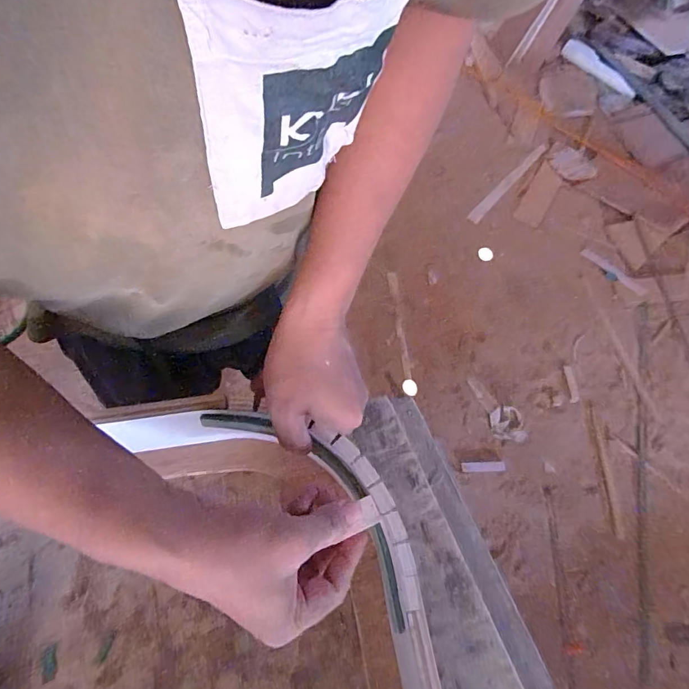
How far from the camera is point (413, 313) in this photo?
1.439 m

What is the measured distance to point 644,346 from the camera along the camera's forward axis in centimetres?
140.4

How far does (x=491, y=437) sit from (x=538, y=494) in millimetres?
185

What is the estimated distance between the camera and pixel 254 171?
0.222 m

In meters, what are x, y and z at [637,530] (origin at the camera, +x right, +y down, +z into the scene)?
(0.753, 0.480, 1.169)

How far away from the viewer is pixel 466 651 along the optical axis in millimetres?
373

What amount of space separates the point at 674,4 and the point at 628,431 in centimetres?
187.2

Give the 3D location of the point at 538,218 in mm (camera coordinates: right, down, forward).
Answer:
(709, -464, 1658)

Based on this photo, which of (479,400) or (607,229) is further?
(607,229)

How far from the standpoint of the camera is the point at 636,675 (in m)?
1.036

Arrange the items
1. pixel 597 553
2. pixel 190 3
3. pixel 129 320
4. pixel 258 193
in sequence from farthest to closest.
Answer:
pixel 597 553 > pixel 129 320 > pixel 258 193 > pixel 190 3

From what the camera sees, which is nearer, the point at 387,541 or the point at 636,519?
the point at 387,541

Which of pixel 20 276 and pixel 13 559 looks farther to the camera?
pixel 13 559

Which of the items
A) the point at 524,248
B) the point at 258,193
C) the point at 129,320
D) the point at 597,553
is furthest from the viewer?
the point at 524,248

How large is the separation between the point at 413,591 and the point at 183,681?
0.208 m

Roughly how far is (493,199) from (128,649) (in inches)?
67.67

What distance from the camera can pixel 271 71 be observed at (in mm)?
171

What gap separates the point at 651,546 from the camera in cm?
115.1

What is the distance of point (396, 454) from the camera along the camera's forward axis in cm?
45.0

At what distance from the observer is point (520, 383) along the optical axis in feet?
4.477

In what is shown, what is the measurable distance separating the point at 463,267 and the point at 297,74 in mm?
1465

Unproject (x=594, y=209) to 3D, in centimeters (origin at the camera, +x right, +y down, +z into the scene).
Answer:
(92.1, -49.8, 168.3)

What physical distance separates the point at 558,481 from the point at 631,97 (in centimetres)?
170.1
